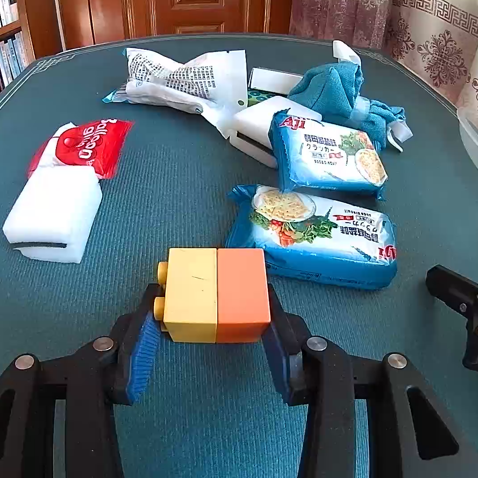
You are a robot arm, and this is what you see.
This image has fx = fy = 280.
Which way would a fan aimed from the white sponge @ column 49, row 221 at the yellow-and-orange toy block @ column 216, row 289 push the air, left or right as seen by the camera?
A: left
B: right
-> B: right
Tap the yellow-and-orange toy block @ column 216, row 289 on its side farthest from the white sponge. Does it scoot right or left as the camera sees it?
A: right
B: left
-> B: left
